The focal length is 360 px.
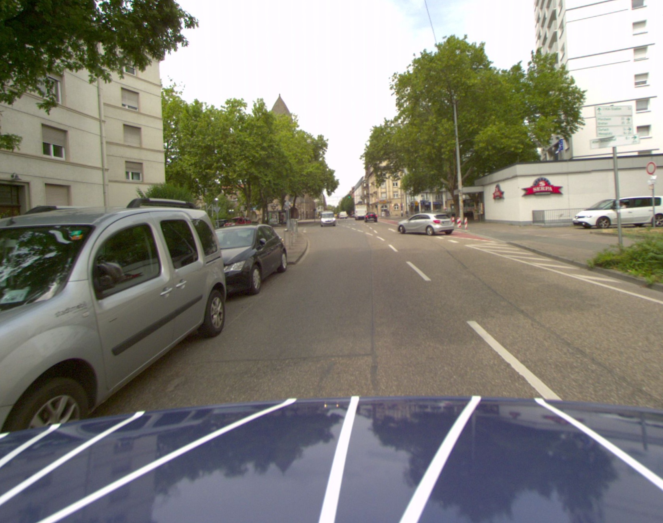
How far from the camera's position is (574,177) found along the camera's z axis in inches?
903

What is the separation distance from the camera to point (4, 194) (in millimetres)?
17153

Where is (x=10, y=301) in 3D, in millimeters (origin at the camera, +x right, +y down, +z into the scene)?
(-3194, 372, 3921)

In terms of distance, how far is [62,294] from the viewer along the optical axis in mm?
2701

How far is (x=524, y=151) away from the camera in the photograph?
101 feet

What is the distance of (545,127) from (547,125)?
108cm

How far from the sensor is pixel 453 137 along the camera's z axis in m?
30.2

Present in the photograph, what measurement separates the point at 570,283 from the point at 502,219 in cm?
2174

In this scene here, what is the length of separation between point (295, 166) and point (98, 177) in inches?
1305

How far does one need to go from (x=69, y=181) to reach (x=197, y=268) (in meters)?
20.2

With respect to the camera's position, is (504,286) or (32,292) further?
(504,286)

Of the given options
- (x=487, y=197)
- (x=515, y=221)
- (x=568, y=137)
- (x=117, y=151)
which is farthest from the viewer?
(x=568, y=137)

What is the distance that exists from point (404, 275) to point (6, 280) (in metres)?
8.11

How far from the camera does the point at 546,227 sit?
23.7 metres

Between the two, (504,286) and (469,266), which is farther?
(469,266)

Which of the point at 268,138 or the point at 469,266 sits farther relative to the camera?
the point at 268,138

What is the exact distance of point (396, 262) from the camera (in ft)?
40.8

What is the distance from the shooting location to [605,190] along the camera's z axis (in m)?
22.7

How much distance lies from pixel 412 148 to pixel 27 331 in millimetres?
31479

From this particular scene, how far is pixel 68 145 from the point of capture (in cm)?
1994

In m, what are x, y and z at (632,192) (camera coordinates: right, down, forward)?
(20.50, -4.65, 22.48)

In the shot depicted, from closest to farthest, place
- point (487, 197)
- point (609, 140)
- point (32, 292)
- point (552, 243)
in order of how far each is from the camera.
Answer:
point (32, 292), point (609, 140), point (552, 243), point (487, 197)

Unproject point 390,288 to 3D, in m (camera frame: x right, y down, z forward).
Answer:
(1.41, 0.60, 8.33)
